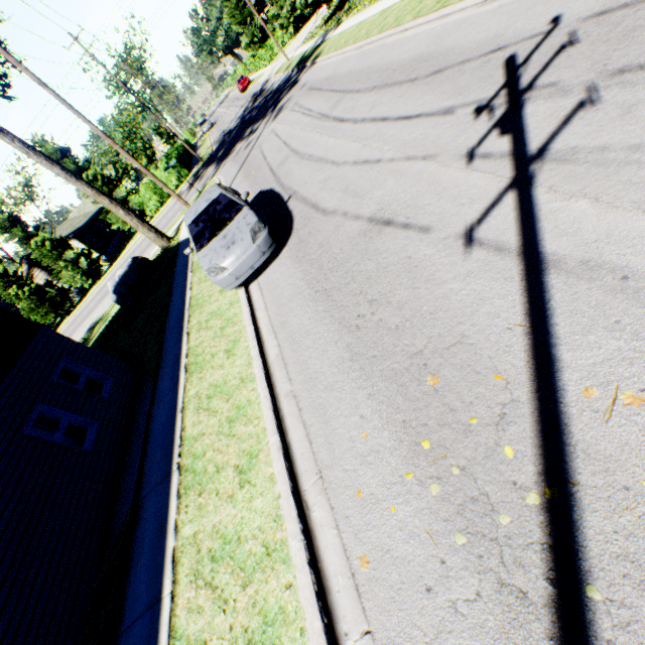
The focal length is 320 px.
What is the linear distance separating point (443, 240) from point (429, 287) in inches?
30.6

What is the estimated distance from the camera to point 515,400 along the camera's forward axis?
9.03 feet

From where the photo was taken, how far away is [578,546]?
2072mm

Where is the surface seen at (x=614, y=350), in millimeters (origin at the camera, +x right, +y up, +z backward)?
(2253, -214, -2490)

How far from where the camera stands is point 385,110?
8148 mm

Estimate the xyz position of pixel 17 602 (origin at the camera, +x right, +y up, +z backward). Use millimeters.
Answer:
(-5709, -5237, -6039)

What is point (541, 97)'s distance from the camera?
4.59 m

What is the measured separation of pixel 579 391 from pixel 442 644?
208 cm

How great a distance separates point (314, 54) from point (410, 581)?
86.7ft

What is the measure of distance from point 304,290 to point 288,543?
155 inches

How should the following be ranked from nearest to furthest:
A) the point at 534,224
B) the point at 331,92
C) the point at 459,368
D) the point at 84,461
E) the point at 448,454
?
the point at 448,454 < the point at 459,368 < the point at 534,224 < the point at 84,461 < the point at 331,92

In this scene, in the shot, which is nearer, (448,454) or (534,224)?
(448,454)

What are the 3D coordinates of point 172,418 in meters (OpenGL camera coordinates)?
(-3.01, -1.94, -6.49)

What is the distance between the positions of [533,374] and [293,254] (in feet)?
17.7

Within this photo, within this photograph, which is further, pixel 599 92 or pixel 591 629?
pixel 599 92

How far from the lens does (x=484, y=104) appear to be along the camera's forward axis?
17.9 ft

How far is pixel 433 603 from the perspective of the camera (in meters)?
2.40

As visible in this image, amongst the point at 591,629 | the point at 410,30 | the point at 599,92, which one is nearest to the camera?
the point at 591,629

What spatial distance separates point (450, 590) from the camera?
2.37m

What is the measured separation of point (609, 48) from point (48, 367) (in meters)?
14.2

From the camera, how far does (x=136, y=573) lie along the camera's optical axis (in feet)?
15.2

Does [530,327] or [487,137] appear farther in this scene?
[487,137]

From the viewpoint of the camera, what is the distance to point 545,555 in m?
2.15
